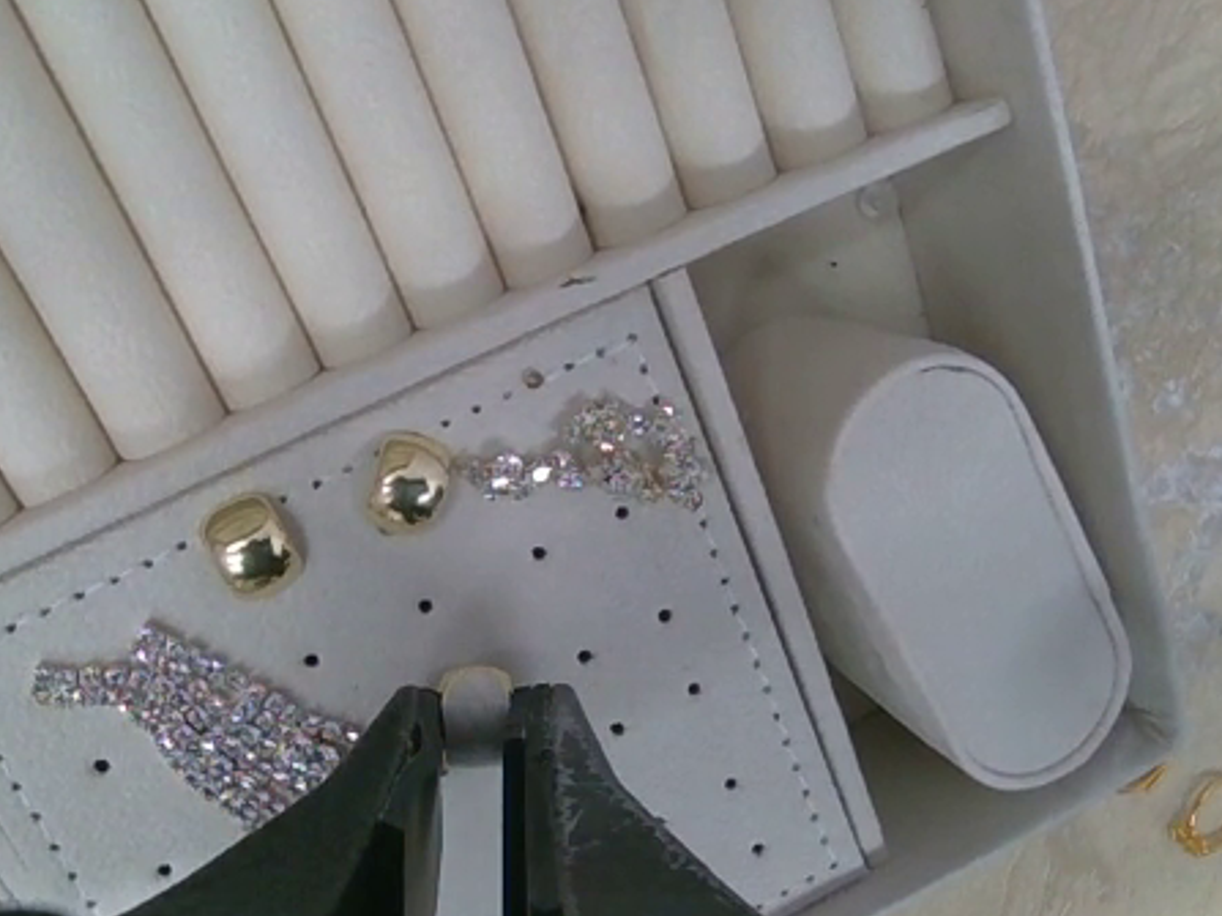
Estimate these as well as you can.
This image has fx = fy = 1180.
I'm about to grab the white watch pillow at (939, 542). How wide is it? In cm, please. 3.8
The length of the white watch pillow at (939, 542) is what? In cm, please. 7.5
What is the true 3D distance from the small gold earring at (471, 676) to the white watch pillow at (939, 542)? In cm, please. 6.5
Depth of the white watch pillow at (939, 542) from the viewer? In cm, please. 15.9
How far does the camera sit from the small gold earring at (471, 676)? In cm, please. 15.5
